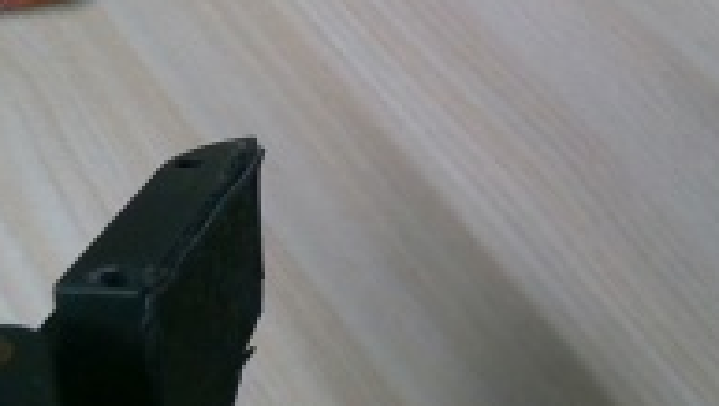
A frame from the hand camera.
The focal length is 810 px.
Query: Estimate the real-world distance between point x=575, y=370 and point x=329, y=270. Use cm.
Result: about 4.6 cm
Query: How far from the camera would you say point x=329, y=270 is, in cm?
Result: about 14.9 cm
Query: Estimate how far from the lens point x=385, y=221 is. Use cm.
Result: about 15.0 cm
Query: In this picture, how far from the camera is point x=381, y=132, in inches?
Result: about 6.1 in
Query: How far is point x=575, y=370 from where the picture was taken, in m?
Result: about 0.137 m
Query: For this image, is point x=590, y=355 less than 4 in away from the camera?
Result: nope
